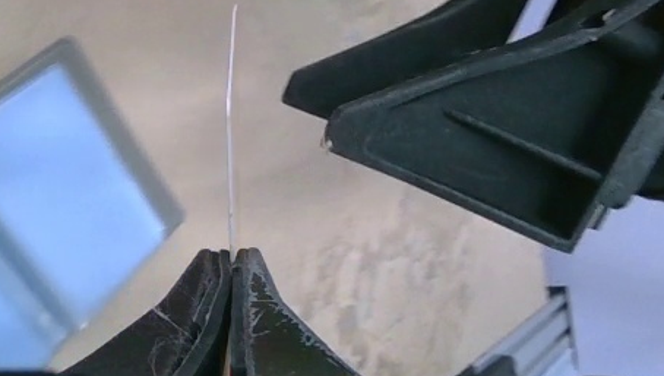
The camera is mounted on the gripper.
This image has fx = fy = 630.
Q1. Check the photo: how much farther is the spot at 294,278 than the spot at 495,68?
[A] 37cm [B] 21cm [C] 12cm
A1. B

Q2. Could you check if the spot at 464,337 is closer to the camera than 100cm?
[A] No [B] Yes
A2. B

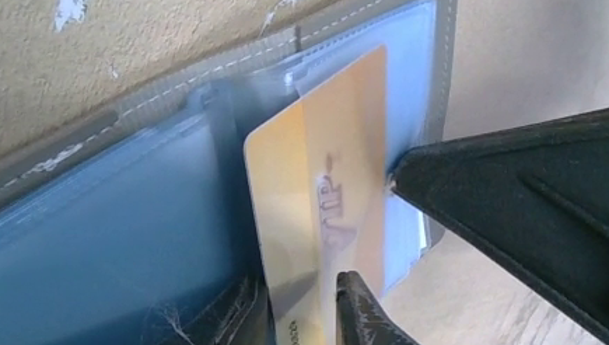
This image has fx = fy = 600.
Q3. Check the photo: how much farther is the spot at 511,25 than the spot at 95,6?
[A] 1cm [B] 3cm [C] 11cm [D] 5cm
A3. C

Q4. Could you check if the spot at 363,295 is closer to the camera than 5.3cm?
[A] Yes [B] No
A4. B

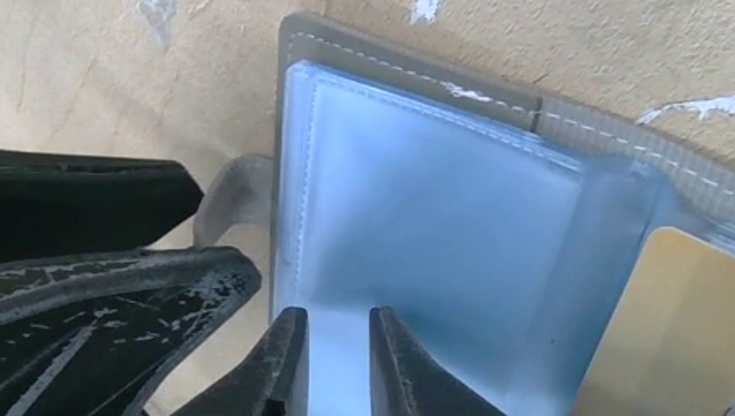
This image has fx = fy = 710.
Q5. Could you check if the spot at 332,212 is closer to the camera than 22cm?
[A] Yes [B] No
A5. A

